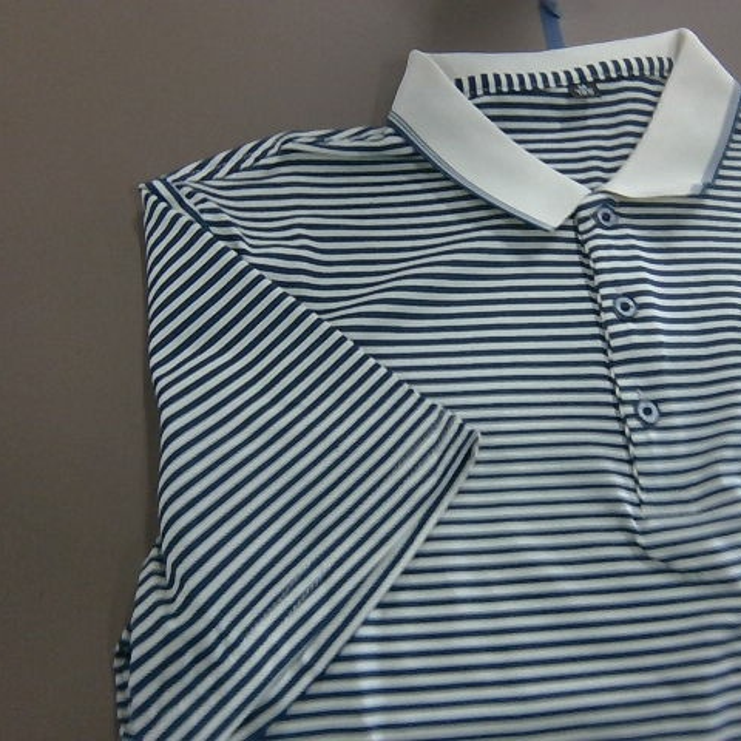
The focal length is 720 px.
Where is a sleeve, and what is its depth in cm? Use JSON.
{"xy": [312, 470], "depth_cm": 29.9}
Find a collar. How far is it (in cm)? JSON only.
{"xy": [675, 158], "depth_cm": 39.1}
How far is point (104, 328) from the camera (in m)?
0.316
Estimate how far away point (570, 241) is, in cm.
36.0
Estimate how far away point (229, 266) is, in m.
0.330
